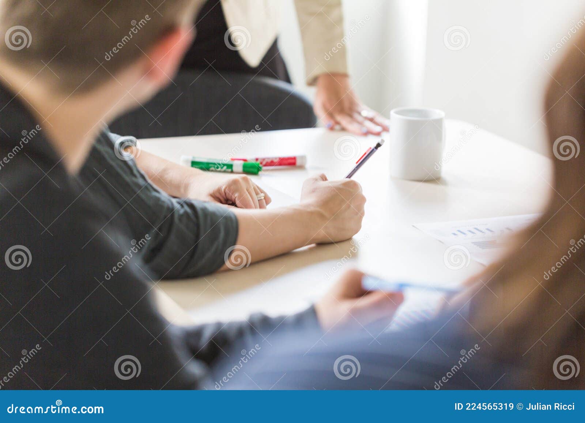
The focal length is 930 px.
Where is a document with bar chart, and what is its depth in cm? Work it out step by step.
Location: (478, 233)
Opposite edges: (414, 226), (539, 215)
Span in the image = √((539 − 414)² + (226 − 215)²) = 125 px
Physical span ≈ 16.1 cm
Depth = focal length × physical span / span in the image = 930 × 16.1 / 125 = 119.8 cm
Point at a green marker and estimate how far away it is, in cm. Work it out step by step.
Location: (222, 165)
Opposite edges: (181, 161), (261, 169)
Span in the image = √((261 − 181)² + (169 − 161)²) = 80 px
Physical span ≈ 12.3 cm
Depth = focal length × physical span / span in the image = 930 × 12.3 / 80 = 143.0 cm
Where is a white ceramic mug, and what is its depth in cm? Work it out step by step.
Location: (416, 143)
Opposite edges: (415, 180), (418, 108)
Span in the image = √((418 − 415)² + (180 − 108)²) = 72 px
Physical span ≈ 10.9 cm
Depth = focal length × physical span / span in the image = 930 × 10.9 / 72 = 140.8 cm
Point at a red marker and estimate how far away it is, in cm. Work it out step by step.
Location: (278, 161)
Opposite edges: (231, 159), (306, 161)
Span in the image = √((306 − 231)² + (161 − 159)²) = 75 px
Physical span ≈ 11.5 cm
Depth = focal length × physical span / span in the image = 930 × 11.5 / 75 = 142.6 cm
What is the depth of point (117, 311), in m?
0.965
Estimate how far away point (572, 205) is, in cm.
92.5
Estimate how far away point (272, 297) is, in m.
1.059
